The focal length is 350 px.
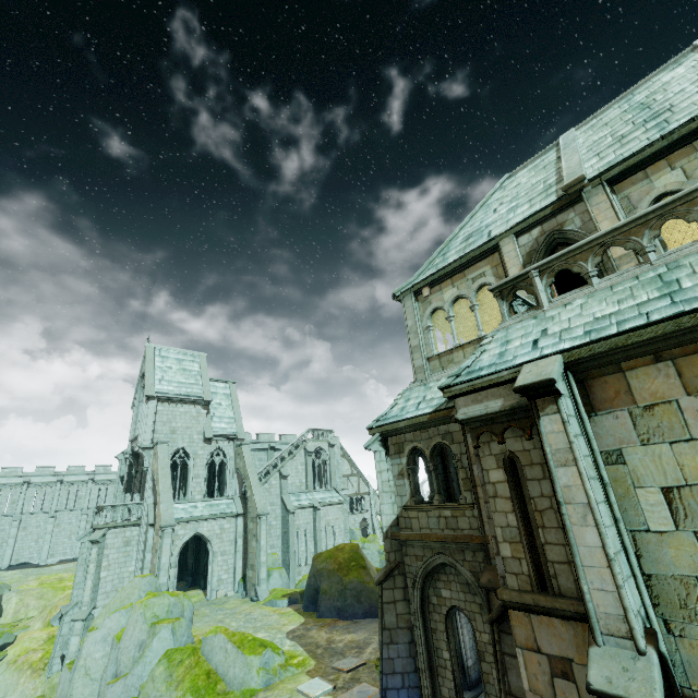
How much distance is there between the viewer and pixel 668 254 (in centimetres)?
666

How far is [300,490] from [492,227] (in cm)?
3195

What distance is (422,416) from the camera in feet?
37.4

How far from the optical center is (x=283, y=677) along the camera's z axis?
14.1 meters

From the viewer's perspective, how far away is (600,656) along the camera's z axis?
4.99 metres

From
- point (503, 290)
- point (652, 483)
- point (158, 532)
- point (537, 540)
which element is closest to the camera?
point (652, 483)

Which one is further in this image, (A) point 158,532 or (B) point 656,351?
(A) point 158,532

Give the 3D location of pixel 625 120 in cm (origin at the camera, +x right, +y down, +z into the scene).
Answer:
(920, -761, 1162)

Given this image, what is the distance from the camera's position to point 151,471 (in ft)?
90.6

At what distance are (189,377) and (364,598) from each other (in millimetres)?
23376

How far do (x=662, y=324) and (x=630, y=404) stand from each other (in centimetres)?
140

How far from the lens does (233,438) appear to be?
1294 inches

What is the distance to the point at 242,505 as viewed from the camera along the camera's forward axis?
3062cm

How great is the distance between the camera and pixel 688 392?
5441mm

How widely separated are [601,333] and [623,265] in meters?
4.31

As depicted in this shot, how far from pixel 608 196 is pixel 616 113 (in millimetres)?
5996

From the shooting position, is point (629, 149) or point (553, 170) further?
point (553, 170)

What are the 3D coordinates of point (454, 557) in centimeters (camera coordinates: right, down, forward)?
(303, 601, 1004)

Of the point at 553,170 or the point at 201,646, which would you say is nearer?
the point at 553,170

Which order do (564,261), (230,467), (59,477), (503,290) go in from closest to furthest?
(564,261)
(503,290)
(230,467)
(59,477)

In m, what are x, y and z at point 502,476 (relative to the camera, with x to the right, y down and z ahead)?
(3.24, 2.68, 7.38)

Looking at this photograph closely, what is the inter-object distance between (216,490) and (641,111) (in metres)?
34.9

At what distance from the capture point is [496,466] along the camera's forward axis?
7508 millimetres
